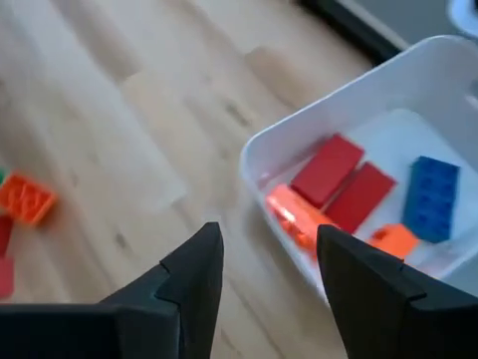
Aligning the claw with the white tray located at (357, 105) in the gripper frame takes 8 centimetres to the right and 2 centimetres up.
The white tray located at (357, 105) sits 19 centimetres from the gripper's fingertips.
